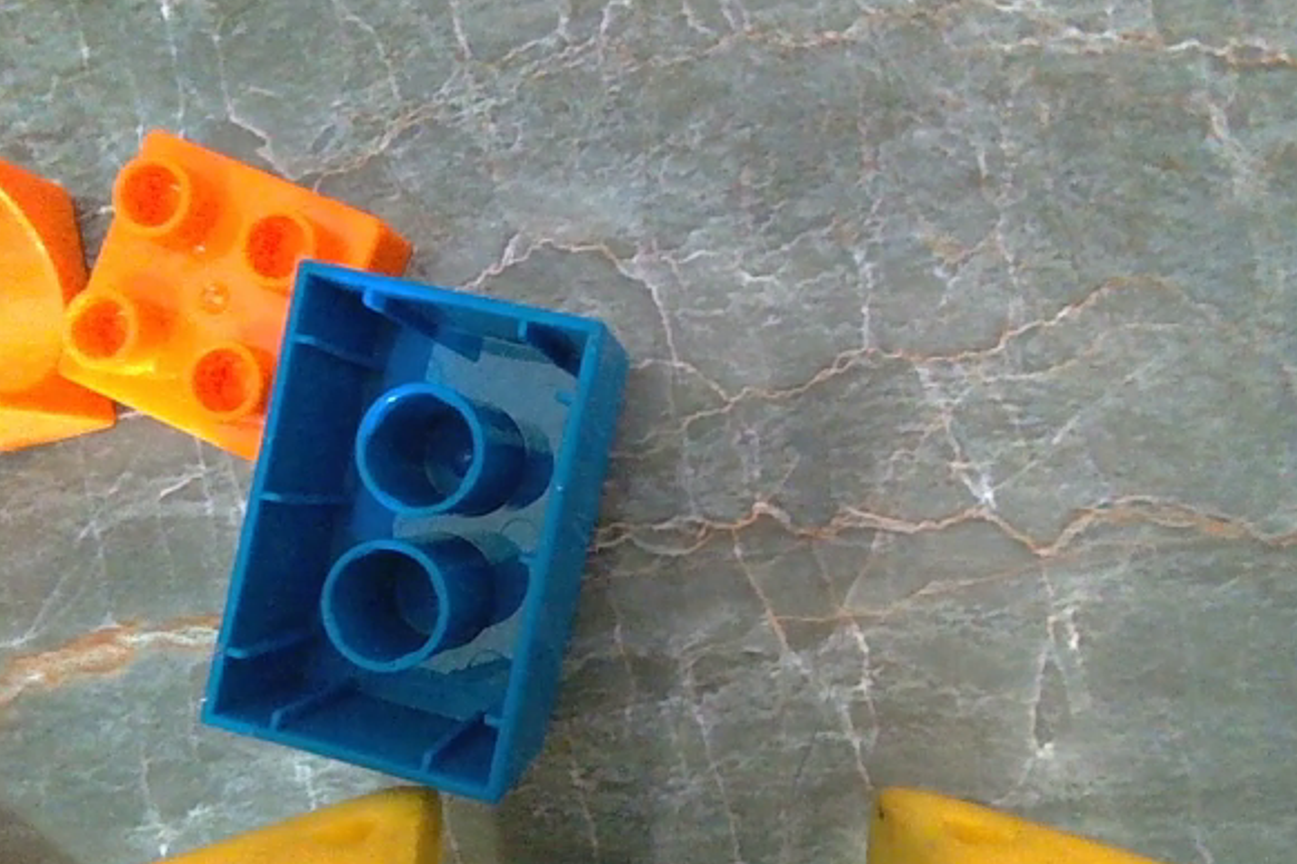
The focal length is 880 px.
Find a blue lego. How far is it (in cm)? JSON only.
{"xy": [335, 677], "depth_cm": 10.2}
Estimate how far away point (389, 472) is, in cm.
9.1
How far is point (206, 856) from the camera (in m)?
0.07
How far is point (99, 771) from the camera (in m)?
0.11
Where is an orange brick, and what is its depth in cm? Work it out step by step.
Location: (177, 320)
Endpoints: (172, 423), (280, 180)
Size in the image = sqrt((280 - 172)^2 + (423 - 180)^2) = 266 px
Real size: about 3.1 cm
Distance from the camera = focal length * real size / size in the image = 880 * 3.1 / 266 = 10.3 cm
